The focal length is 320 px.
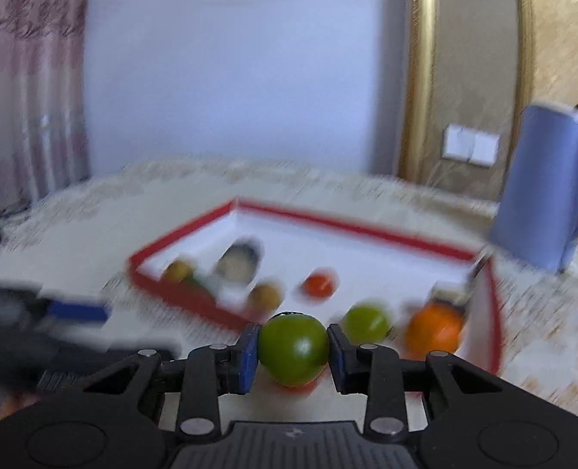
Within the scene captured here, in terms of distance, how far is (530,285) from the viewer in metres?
0.310

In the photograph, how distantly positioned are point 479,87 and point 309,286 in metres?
0.843

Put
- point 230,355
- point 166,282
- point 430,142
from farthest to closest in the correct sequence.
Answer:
1. point 430,142
2. point 166,282
3. point 230,355

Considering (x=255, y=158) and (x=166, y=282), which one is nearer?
(x=166, y=282)

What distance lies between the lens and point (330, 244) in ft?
1.208

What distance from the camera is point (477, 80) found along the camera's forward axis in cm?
73.2

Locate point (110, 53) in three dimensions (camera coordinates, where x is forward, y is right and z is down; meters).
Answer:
(0.961, -0.681, -0.708)

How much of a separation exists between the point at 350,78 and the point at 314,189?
1.715 feet

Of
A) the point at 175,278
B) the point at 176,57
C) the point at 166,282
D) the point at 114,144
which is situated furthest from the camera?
the point at 114,144

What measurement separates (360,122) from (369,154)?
10.5 cm

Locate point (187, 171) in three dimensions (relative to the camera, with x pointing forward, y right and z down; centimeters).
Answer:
(66.7, -21.8, -13.7)

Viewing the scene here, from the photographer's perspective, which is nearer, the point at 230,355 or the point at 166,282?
the point at 230,355

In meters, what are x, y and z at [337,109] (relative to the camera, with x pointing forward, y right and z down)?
(0.931, 0.148, -0.383)

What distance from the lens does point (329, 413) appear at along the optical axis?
0.174 meters

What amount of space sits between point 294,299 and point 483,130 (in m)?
0.833

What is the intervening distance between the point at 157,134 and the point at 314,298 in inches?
40.21

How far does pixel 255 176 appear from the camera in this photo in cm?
63.9

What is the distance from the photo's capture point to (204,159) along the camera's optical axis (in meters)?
0.765

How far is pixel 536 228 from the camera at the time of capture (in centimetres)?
34.0

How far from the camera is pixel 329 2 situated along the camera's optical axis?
2.639ft

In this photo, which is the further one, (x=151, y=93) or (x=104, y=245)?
(x=151, y=93)

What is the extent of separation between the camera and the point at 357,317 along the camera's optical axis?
221 mm

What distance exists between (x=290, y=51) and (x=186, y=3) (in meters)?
0.426
